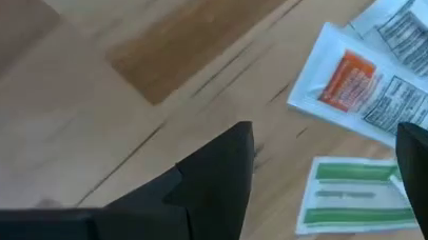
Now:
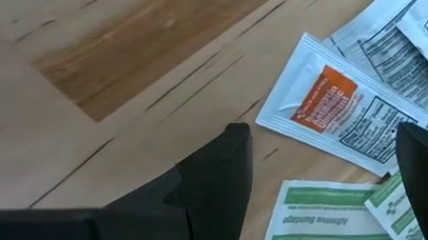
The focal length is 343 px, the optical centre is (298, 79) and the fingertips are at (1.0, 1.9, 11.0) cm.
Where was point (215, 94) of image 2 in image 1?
[251, 78]
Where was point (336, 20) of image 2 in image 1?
[354, 8]
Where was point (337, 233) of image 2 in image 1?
[365, 207]
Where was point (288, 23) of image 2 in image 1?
[311, 13]
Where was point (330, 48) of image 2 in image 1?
[350, 34]
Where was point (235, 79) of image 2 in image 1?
[268, 65]
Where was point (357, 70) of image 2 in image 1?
[376, 52]
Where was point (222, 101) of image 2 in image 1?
[258, 85]
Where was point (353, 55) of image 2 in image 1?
[372, 39]
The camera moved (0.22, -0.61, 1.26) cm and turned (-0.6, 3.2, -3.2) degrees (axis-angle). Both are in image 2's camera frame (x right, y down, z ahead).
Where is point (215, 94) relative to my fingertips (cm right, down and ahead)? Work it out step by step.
Same point in image 1: (251, 78)
Lens distortion: small
Corrected for the turn = (251, 78) rotated by (0.6, -3.2, 3.2) degrees = (232, 71)
Parallax in y = 71 − 94 = -23 px
Pixels from centre = 71 − 79 = -8 px
Depth = (focal length × move down − pixels from centre × move ahead) / parallax = (343 × (-0.61) − (-8) × 1.26) / (-23) = (-209.23 − (-10.08)) / (-23) = -199.15 / (-23) = 8.7 cm
Right of the camera = (x − centre x) × depth / focal length = (215 − 298) × 8.7 / 343 = -2.1 cm
Down from the camera = (y − centre y) × depth / focal length = (94 − 79) × 8.7 / 343 = 0.4 cm
From the fingertips = (right, down, depth) − fingertips = (-2.1, 0.4, 8.7) − (1.0, 1.9, 11.0) = (-3.1, -1.5, -2.3) cm
Would closing now pinch that exact spot? no
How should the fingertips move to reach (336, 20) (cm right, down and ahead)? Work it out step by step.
Same point in image 1: (354, 8)
Lens distortion: small, but the shift is too small to rely on once the turn is undone
Depth ≈ 9.9 cm
Right of the camera = (x − centre x) × depth / focal length = (336 − 298) × 9.9 / 343 = 1.1 cm
Down from the camera = (y − centre y) × depth / focal length = (20 − 79) × 9.9 / 343 = -1.7 cm
From the fingertips = (right, down, depth) − fingertips = (1.1, -1.7, 9.9) − (1.0, 1.9, 11.0) = (0.1, -3.6, -1.1) cm
Would closing now pinch that exact spot? no
